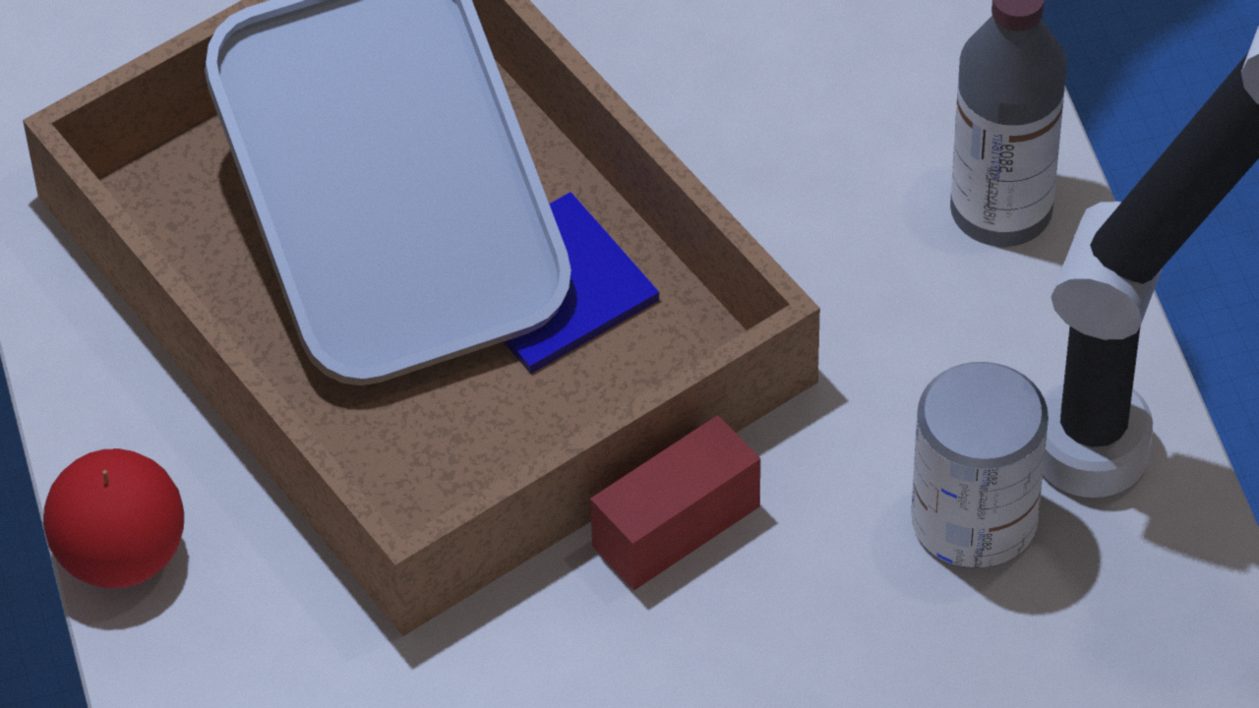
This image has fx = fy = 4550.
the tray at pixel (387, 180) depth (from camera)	9.0ft
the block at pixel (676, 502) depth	8.5ft
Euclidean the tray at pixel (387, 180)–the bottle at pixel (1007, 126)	1.2ft
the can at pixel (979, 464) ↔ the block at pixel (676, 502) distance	0.6ft
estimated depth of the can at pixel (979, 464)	8.4ft
